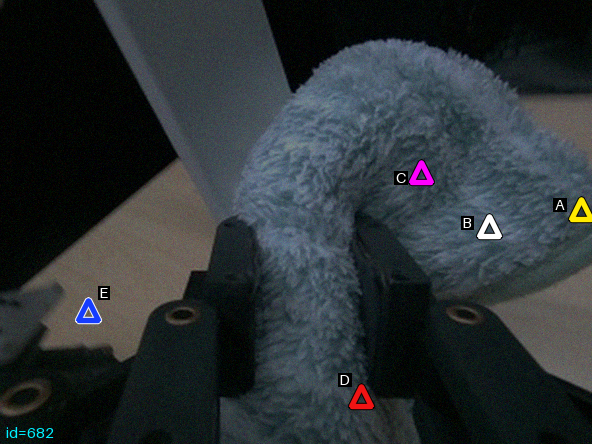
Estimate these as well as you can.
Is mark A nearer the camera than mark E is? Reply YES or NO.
YES
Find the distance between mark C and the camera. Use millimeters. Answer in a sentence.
The estimated depth of mark C from the camera is 108 mm.
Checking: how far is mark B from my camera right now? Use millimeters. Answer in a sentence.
The depth of mark B is 105 mm.
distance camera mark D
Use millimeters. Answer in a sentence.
The picture puts mark D at a depth of 82 mm.
